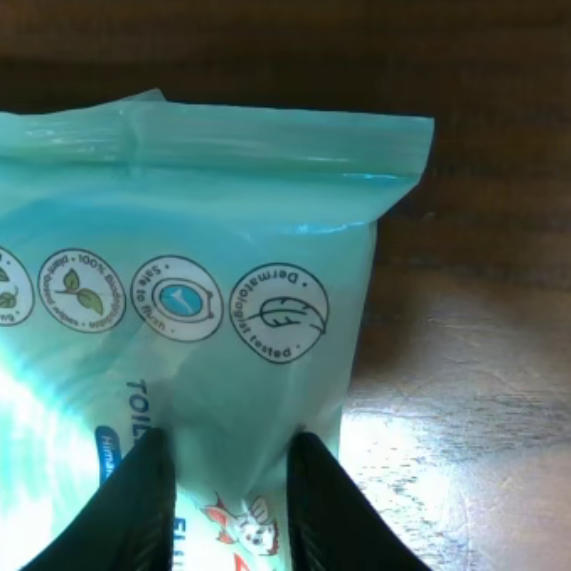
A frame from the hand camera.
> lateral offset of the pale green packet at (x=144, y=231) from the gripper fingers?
Left: 12 millimeters
